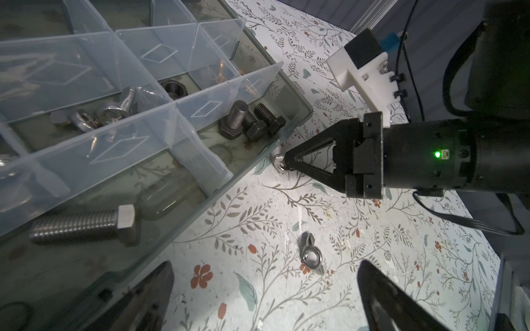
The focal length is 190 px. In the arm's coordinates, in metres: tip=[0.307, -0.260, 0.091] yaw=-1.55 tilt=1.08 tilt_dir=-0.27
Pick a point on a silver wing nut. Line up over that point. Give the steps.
Silver wing nut: at (310, 253)
Going straight down, the gripper lands at: (221, 275)
Gap right in the image ~ 0.093 m
Gap up in the image ~ 0.020 m
Image right, in the arm's axes = (cos(yaw), sin(yaw)) = (cos(-1.55), sin(-1.55)) = (0.021, -1.000)
Image up, in the arm's axes = (-sin(yaw), cos(yaw)) = (1.000, 0.021)
Move = gap right * image right + gap up * image up = 0.093 * (0.021, -1.000) + 0.020 * (1.000, 0.021) = (0.022, -0.093) m
Target = tip + move = (0.307, -0.260) + (0.022, -0.093) = (0.329, -0.353) m
Distance to move = sqrt(0.022**2 + (-0.093)**2) = 0.096 m
Lined up already (within 0.02 m)? 0.096 >= 0.02, so no
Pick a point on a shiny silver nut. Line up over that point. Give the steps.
Shiny silver nut: at (277, 159)
Going straight down, the gripper lands at: (221, 275)
Gap right in the image ~ 0.051 m
Gap up in the image ~ 0.113 m
Image right, in the arm's axes = (cos(yaw), sin(yaw)) = (cos(-1.55), sin(-1.55)) = (0.021, -1.000)
Image up, in the arm's axes = (-sin(yaw), cos(yaw)) = (1.000, 0.021)
Move = gap right * image right + gap up * image up = 0.051 * (0.021, -1.000) + 0.113 * (1.000, 0.021) = (0.114, -0.049) m
Target = tip + move = (0.307, -0.260) + (0.114, -0.049) = (0.421, -0.309) m
Distance to move = sqrt(0.114**2 + (-0.049)**2) = 0.124 m
Lined up already (within 0.02 m)? 0.124 >= 0.02, so no
